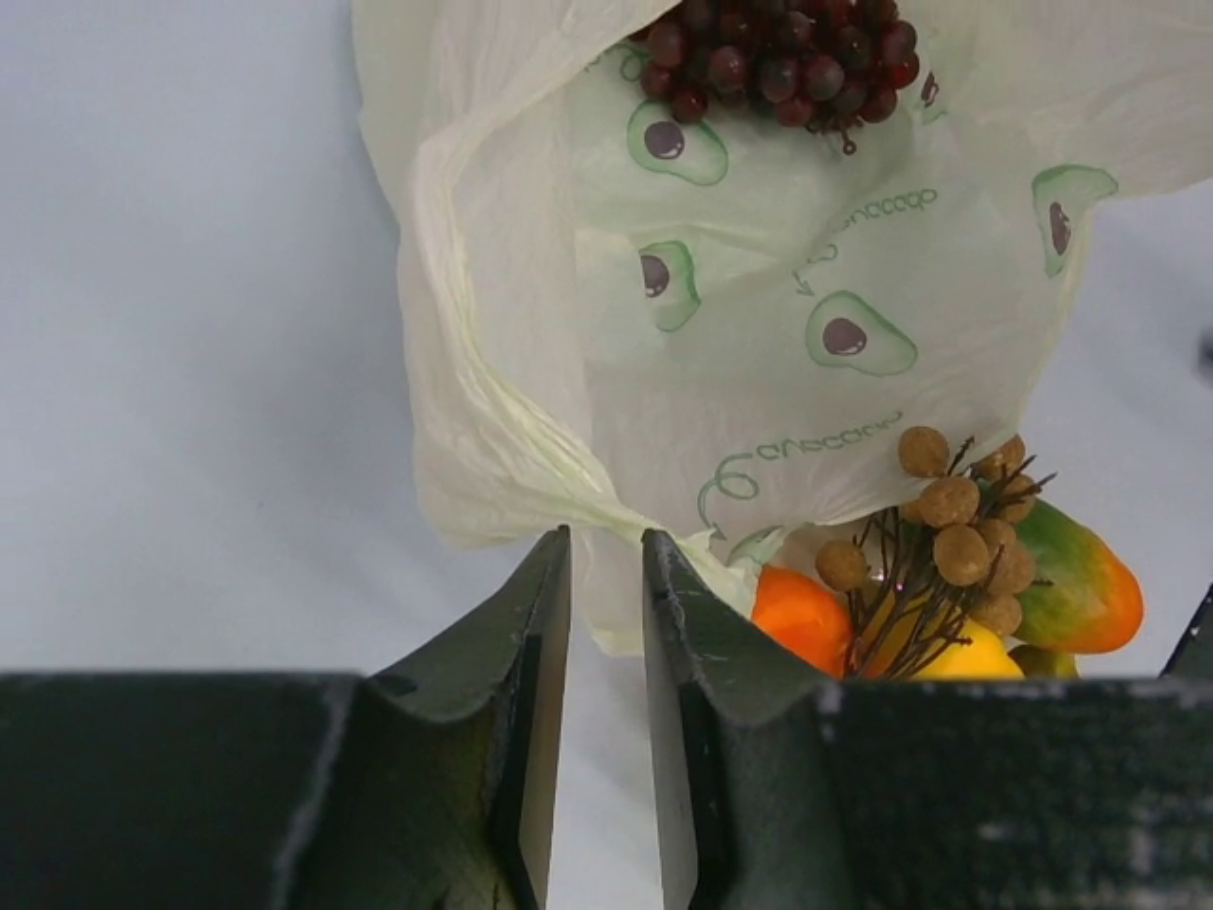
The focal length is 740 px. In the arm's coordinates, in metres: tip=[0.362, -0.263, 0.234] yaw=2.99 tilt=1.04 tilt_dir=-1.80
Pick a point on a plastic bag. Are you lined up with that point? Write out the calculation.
Plastic bag: pixel (685, 332)
Spot straight below the gripper: (595, 537)
Gap right in the image ≈ 0.069 m
Gap up in the image ≈ 0.113 m
Image right, in the arm's axes = (cos(yaw), sin(yaw)) = (cos(2.99), sin(2.99)) = (-0.989, 0.151)
Image up, in the arm's axes = (-sin(yaw), cos(yaw)) = (-0.151, -0.989)
Move = gap right × image right + gap up × image up = 0.069 × (-0.989, 0.151) + 0.113 × (-0.151, -0.989) = (-0.085, -0.101) m
Goal = tip + move = (0.362, -0.263) + (-0.085, -0.101) = (0.277, -0.364) m
Length of the move = √((-0.085)² + (-0.101)²) = 0.132 m
Lined up (within 0.02 m)? 0.132 ≥ 0.02, so no
